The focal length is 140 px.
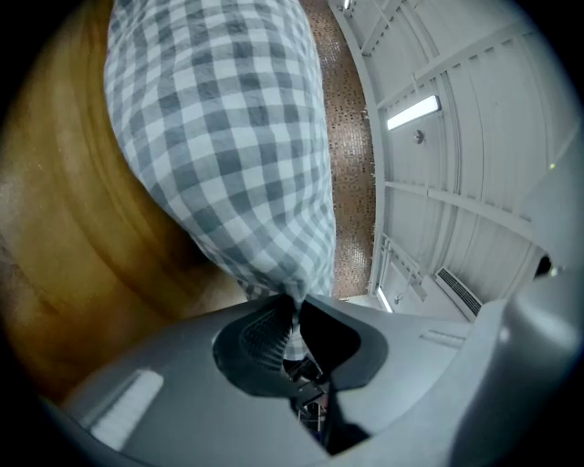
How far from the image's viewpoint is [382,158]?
7.906 ft

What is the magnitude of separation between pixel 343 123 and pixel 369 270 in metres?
3.814

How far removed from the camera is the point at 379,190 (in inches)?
106.83

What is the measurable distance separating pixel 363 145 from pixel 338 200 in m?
1.257

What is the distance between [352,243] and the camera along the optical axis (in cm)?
338.7

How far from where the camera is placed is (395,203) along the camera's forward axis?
2770 millimetres

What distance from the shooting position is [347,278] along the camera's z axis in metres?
3.934

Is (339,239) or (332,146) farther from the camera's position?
(339,239)

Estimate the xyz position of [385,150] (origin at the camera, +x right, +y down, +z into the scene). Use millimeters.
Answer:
(1852, -1570, 2333)

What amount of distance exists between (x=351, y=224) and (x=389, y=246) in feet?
4.263

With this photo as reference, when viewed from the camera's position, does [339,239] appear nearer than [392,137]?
No

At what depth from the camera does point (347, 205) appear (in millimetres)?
2973

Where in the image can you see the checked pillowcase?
(227, 138)

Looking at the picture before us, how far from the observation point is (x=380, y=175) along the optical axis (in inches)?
101.40

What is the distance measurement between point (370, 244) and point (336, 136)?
8.877ft

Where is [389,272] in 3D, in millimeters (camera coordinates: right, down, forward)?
(2875, 1381, 3658)

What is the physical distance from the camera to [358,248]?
3435 mm
